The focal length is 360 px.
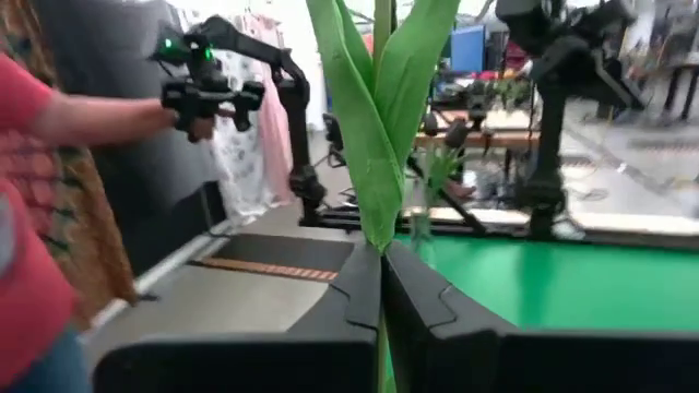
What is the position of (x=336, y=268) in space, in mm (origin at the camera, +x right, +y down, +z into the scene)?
(-92, 544, 2658)

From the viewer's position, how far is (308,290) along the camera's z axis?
240.7cm

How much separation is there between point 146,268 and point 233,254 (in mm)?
645

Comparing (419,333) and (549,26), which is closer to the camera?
(419,333)

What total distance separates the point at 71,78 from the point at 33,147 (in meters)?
0.484

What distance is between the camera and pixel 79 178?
1937 millimetres

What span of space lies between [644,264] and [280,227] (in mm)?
3008

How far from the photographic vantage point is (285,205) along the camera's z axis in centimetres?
401.7

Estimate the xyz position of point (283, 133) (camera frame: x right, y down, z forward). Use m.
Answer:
(-0.721, -0.679, 3.874)

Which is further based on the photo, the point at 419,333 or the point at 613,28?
the point at 613,28

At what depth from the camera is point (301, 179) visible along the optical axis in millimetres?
1021

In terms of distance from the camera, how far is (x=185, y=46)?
659 millimetres

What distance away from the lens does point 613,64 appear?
47.4 centimetres

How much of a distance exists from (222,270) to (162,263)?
1.532 feet

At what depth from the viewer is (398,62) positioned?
0.343ft

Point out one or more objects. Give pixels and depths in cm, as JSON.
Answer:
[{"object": "vivid green leaf", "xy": [377, 121], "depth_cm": 10.4}]

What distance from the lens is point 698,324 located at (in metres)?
0.582
